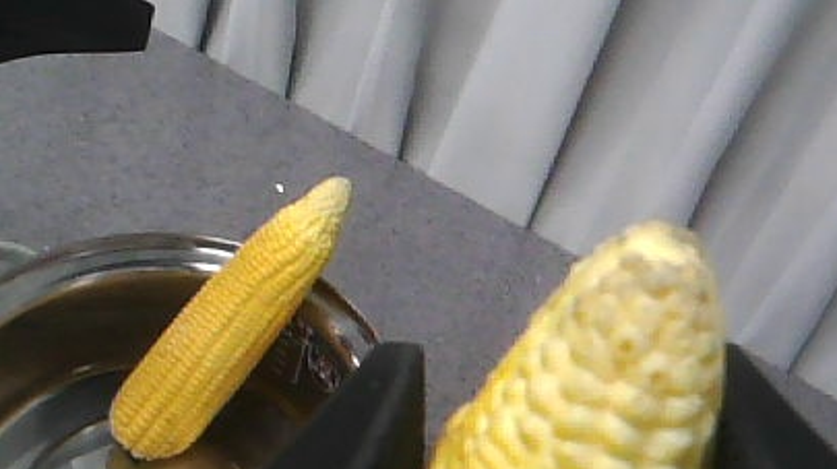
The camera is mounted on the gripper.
Operator: How wide is the corn cob near 203,356 from the gripper's point of view in inches? Round it. Reply in plain English.
Robot: Something like 2 in.
Operator: how far away is the corn cob near 203,356 from the camera in this shot
Use inches. Round it. Reply in plain English.
Robot: That's 22 in.
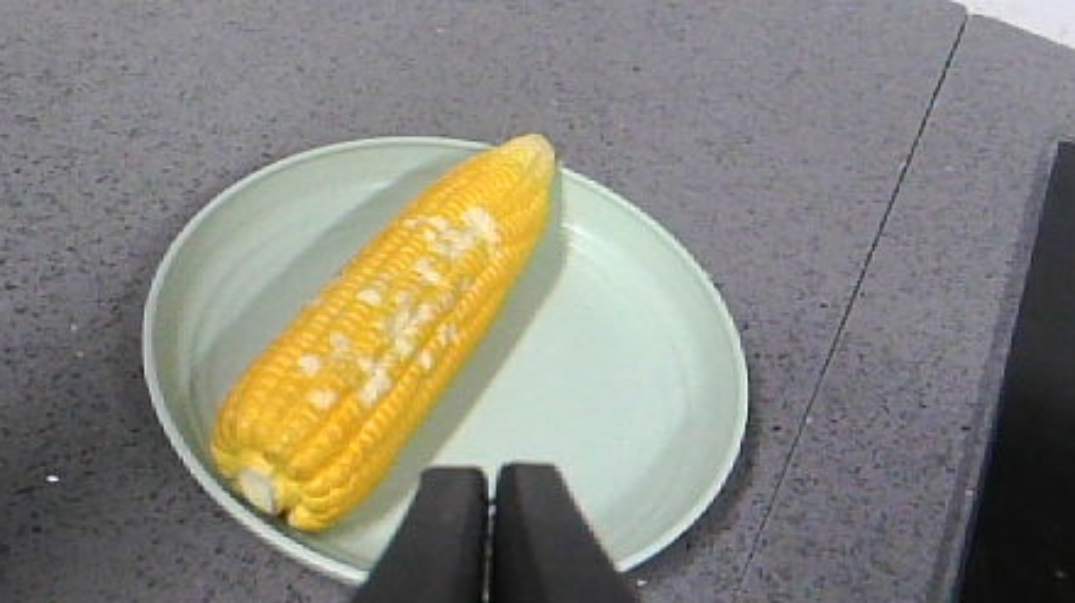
Operator: how far away is the mint-green plate near 607,374 from the camera in this shot
Use inches. Round it. Reply in plain English.
Robot: That's 17 in.
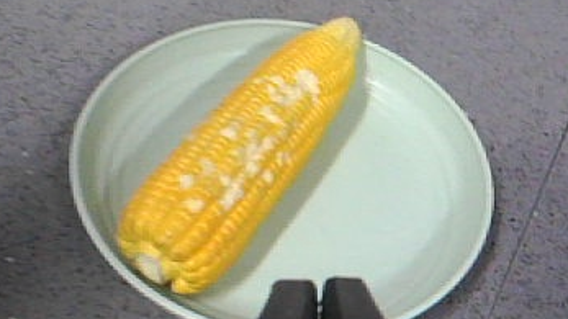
Operator: how far away is the corn cob near 197,211 from the camera in this shot
Use inches. Round it. Reply in plain English.
Robot: That's 13 in.
